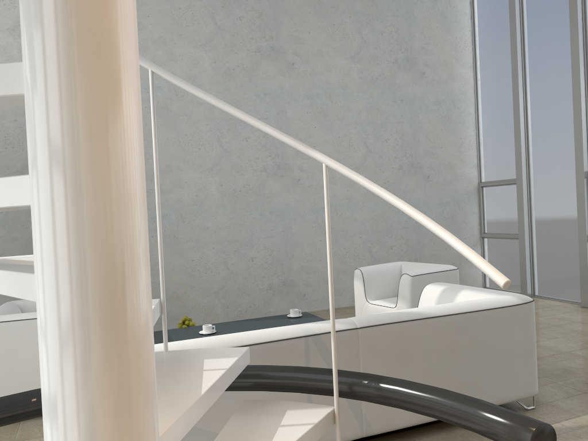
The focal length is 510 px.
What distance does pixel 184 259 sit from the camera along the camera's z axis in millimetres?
6047

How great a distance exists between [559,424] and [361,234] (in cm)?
418

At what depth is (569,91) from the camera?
627cm

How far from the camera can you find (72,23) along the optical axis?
0.85 meters

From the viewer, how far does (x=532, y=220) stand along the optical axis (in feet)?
22.6

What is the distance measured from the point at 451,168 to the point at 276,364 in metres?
5.79

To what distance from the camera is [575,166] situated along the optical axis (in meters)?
6.12

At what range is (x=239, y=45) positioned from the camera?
6.31 metres

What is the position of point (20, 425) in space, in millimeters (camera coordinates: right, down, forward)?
(-1786, 1340, 3324)

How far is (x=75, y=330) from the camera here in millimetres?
850

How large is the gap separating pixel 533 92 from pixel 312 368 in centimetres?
616

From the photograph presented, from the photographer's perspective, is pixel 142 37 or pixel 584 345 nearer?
pixel 584 345

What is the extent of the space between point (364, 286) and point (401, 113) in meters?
3.11

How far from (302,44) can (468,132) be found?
289 cm

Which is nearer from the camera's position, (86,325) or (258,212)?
(86,325)

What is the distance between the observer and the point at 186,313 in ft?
19.9

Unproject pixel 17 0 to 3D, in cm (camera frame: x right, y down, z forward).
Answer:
(-293, -232, 539)

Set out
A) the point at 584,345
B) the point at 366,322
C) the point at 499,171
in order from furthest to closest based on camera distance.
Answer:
1. the point at 499,171
2. the point at 584,345
3. the point at 366,322

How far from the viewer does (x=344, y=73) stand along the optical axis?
688 centimetres

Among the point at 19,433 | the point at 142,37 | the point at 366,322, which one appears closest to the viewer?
the point at 366,322

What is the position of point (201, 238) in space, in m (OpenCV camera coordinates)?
(-1.12, 0.22, 6.13)

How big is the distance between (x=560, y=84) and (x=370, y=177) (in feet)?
8.61

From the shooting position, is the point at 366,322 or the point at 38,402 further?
the point at 366,322
